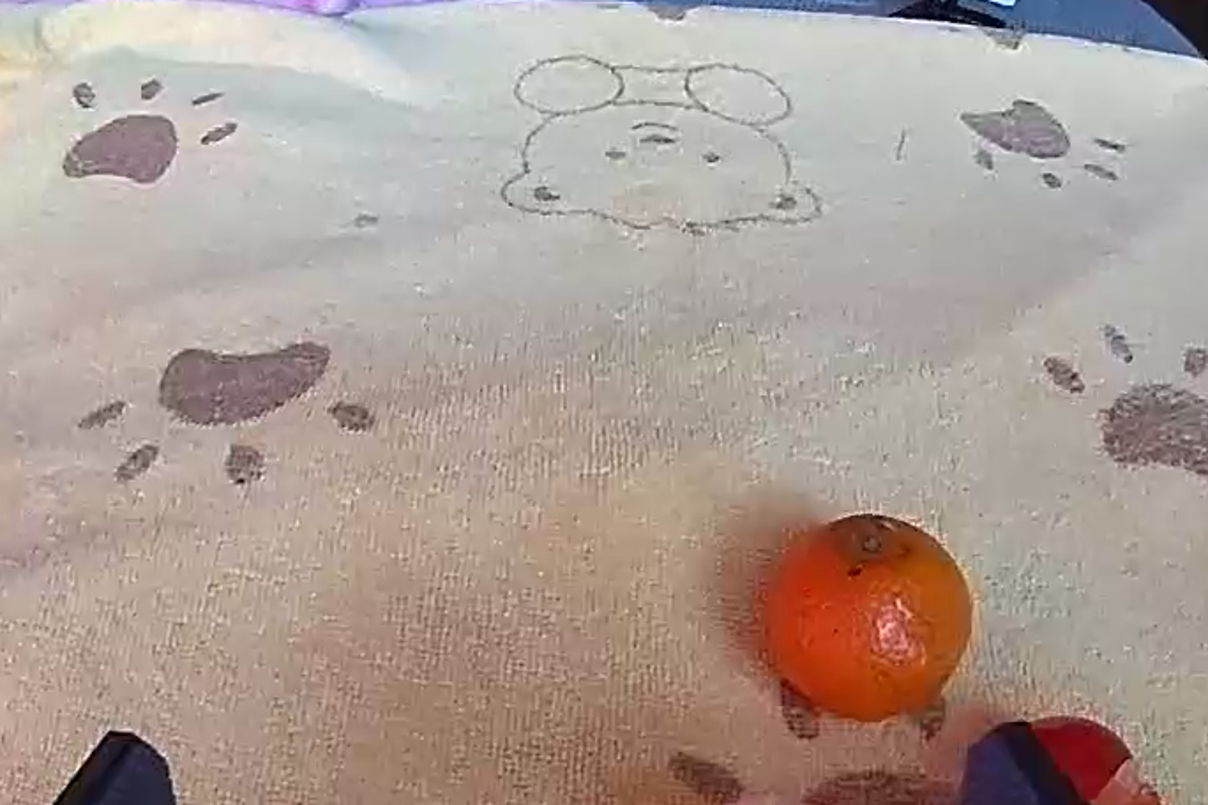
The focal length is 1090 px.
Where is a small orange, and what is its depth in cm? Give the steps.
Location: (864, 601)
Edges: (820, 710), (912, 525)
Span in the image = √((912 - 820)² + (710 - 525)²) = 207 px
True span ≈ 3.9 cm
Depth = focal length · true span / span in the image = 1090 · 3.9 / 207 = 20.5 cm
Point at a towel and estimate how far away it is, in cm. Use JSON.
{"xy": [355, 410], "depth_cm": 24.9}
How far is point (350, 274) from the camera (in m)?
0.297
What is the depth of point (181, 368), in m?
0.266
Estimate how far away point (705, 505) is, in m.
0.237
